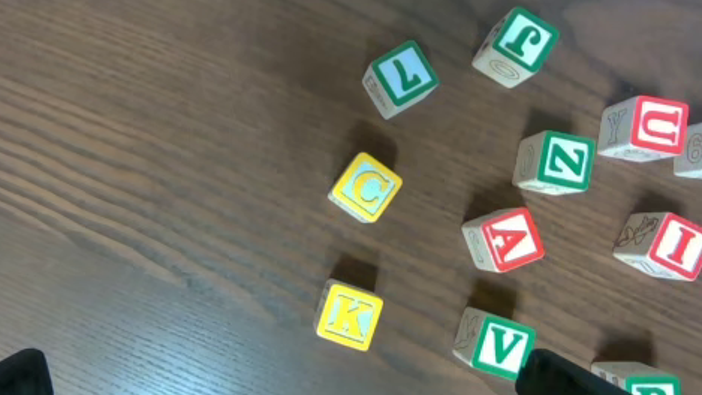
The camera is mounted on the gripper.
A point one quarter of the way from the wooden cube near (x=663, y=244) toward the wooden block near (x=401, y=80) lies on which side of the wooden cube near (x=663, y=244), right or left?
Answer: Left.
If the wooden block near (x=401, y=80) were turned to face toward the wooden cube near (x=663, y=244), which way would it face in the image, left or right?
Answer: Right.
